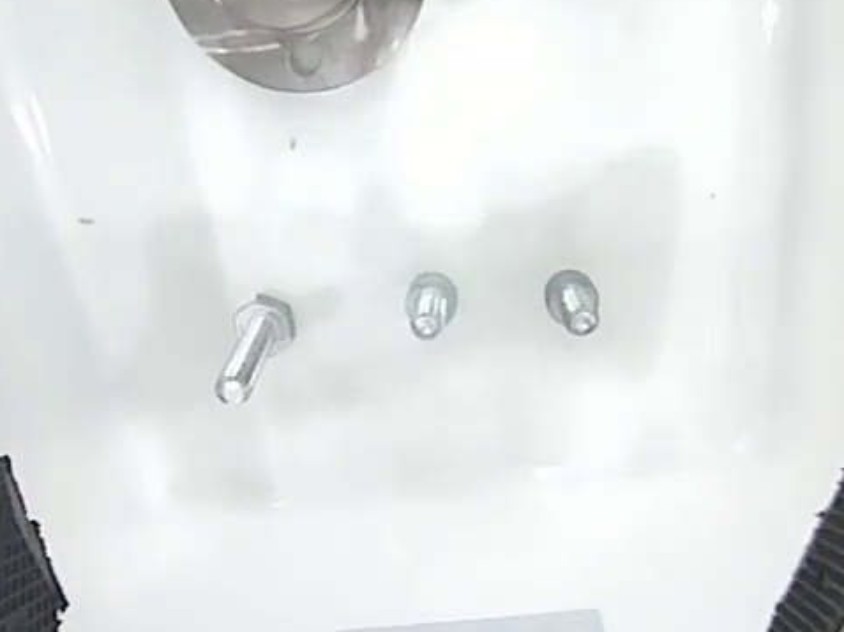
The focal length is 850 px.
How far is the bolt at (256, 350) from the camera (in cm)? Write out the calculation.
True size ≈ 2.7 cm
Edge pixels: (241, 403), (273, 298)
Size in pixels = √((273 − 241)² + (403 − 298)²) = 110 px
Depth = focal length × true size / size in pixels = 850 × 2.7 / 110 = 20.9 cm
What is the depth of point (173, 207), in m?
0.201
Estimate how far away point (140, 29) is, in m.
0.184
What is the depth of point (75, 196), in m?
0.200
